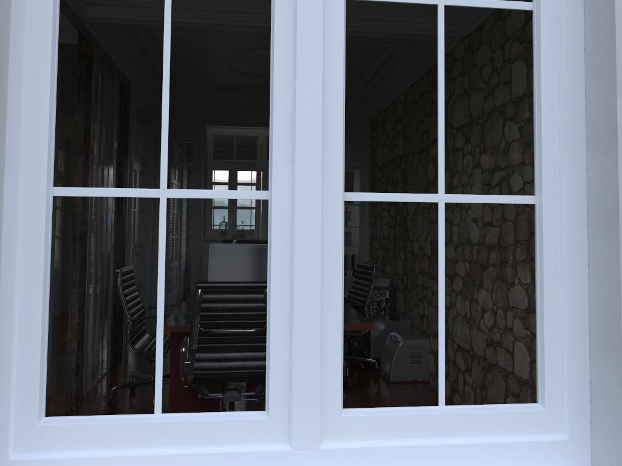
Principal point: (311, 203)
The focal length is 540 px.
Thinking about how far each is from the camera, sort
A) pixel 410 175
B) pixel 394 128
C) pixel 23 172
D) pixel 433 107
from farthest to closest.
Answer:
pixel 394 128, pixel 410 175, pixel 433 107, pixel 23 172

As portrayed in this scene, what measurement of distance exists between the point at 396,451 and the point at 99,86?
4.09m

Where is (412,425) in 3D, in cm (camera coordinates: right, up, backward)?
(26, -58, -139)

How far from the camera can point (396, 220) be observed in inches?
231

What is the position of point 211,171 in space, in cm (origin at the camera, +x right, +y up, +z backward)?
(-134, 43, -727)

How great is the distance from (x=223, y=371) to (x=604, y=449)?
2.15m

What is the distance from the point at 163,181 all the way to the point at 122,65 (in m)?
3.93

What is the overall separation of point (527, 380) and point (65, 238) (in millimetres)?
7100

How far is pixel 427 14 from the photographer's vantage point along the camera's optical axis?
3.94 m

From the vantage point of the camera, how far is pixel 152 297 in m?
6.74

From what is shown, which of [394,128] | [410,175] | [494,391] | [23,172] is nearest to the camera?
[23,172]

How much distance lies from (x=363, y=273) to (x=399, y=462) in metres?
3.71

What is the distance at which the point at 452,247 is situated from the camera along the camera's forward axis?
421cm

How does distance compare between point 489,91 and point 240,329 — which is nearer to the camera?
point 240,329

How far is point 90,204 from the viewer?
4.30 meters

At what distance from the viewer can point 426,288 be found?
4822mm

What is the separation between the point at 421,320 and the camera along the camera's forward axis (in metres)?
4.95

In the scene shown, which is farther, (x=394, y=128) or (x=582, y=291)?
(x=394, y=128)

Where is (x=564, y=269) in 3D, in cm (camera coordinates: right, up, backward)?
(68, -18, -145)

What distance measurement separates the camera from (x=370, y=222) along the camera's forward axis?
7081 millimetres

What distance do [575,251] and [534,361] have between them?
181 cm

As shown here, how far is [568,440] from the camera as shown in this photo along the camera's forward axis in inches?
56.0

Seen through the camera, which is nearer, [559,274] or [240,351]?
[559,274]
